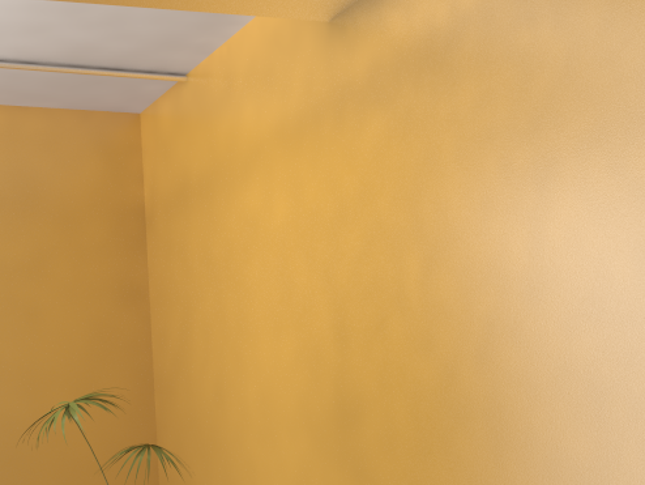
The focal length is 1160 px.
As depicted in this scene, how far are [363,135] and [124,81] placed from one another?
313cm

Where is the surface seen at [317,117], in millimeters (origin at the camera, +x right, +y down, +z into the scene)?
(-31, -786, 7254)

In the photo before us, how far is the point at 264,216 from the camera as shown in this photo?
25.9 feet

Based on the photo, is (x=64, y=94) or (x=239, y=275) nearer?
(x=239, y=275)

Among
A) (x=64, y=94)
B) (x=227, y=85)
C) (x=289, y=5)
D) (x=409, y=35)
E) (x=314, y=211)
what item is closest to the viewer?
(x=409, y=35)

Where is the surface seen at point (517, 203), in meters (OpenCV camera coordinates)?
(0.91, -0.19, 5.53)

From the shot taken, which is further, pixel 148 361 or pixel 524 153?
pixel 148 361

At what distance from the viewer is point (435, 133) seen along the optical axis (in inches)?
241

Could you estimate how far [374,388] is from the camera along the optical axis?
261 inches

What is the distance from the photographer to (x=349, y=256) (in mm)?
6896

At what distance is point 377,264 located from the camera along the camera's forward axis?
662 centimetres

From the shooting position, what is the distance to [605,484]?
5.02 m

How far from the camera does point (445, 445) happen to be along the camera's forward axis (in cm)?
603

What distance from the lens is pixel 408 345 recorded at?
6.34 metres

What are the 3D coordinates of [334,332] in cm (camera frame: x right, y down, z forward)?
(7, 54, 704)

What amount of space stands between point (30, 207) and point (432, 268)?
4517 millimetres

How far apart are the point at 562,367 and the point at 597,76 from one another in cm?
129

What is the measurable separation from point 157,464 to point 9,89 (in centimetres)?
332

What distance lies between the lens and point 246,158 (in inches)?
322

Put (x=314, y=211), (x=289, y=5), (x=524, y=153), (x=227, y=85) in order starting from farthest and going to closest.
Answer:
(x=227, y=85)
(x=314, y=211)
(x=289, y=5)
(x=524, y=153)

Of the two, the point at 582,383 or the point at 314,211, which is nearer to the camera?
the point at 582,383

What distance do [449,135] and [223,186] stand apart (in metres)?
2.85

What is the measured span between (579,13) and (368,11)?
1809 millimetres
